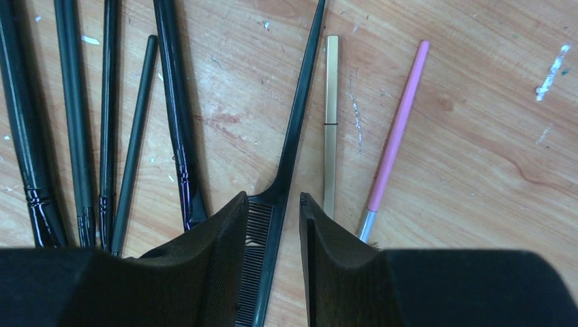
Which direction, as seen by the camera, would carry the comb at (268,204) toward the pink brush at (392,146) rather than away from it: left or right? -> right
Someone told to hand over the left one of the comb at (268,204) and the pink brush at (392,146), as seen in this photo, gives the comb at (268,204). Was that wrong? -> no
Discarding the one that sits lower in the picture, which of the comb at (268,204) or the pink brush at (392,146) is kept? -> the pink brush
